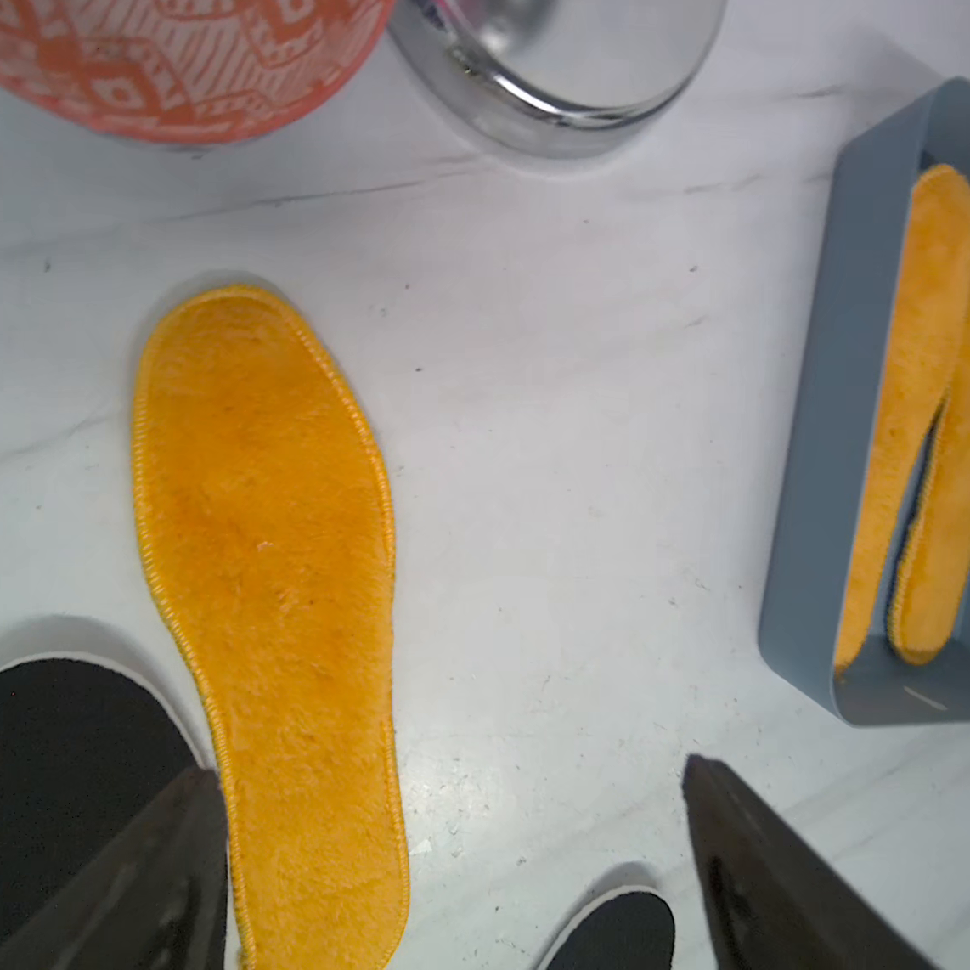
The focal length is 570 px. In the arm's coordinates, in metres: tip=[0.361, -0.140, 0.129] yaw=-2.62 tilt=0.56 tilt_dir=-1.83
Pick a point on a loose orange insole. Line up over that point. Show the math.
Loose orange insole: pixel (266, 569)
Spot straight below the gripper: (303, 595)
Gap right in the picture ~ -0.012 m
Gap up in the picture ~ 0.009 m
Picture right, in the arm's axes = (cos(yaw), sin(yaw)) = (cos(-2.62), sin(-2.62)) = (-0.867, -0.498)
Picture up, in the arm's axes = (-sin(yaw), cos(yaw)) = (0.498, -0.867)
Move = gap right * picture right + gap up * picture up = -0.012 * (-0.867, -0.498) + 0.009 * (0.498, -0.867) = (0.015, -0.002) m
New position = tip + move = (0.361, -0.140) + (0.015, -0.002) = (0.376, -0.142) m
Distance to move = sqrt(0.015**2 + (-0.002)**2) = 0.015 m
Already lined up (within 0.02 m)? 0.015 < 0.02, so yes
